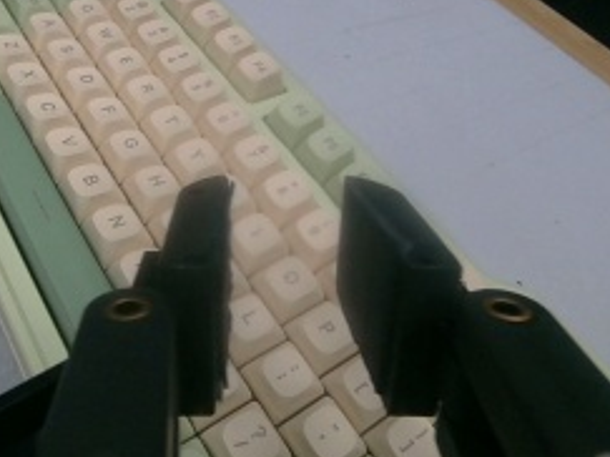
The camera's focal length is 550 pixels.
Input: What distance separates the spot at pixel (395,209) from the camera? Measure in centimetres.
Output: The camera is 9.2 cm from the spot at pixel (395,209).
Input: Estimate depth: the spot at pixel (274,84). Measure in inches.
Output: About 8.7 in from the camera.
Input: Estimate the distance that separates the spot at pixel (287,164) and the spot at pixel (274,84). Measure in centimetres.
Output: About 4.2 cm, straight-line.
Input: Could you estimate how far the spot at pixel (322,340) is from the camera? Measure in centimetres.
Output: I'd estimate 16.2 cm.
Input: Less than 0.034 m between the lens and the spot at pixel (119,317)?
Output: No.
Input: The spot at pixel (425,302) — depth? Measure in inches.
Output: It's roughly 3.1 in from the lens.
